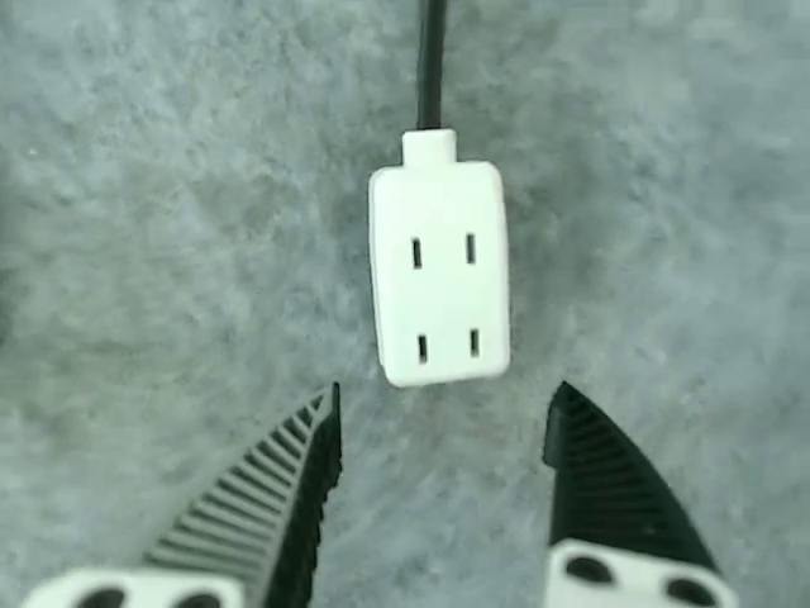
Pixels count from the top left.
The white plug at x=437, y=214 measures 3.2 centimeters across.
